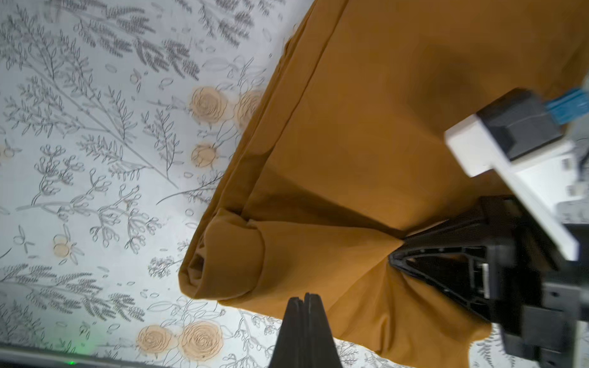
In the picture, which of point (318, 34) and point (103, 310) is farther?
point (103, 310)

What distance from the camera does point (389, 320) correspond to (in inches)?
7.38

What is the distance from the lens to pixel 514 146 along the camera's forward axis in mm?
118

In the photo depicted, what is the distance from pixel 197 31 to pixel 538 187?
25.4 cm

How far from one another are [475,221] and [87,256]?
31.8 centimetres

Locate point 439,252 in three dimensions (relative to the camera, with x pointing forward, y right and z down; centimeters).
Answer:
(16.7, 11.5, 5.1)

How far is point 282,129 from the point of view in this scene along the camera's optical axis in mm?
173

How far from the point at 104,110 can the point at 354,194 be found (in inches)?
8.39

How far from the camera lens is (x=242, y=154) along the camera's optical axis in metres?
0.172

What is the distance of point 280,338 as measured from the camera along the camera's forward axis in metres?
0.070

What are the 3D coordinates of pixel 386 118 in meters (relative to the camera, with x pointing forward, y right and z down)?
(0.173, 0.075, -0.050)

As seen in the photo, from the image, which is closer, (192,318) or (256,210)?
(256,210)

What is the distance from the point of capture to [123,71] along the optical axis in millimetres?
172

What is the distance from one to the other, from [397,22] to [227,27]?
139 millimetres

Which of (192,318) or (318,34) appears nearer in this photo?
(318,34)

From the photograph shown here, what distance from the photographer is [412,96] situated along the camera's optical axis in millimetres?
173

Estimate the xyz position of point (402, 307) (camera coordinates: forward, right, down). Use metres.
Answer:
(0.185, 0.094, 0.101)

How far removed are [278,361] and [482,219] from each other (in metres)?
0.179

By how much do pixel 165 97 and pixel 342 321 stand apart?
0.234 meters

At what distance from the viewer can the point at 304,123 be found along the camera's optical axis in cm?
17.4

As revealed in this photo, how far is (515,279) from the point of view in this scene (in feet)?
0.437
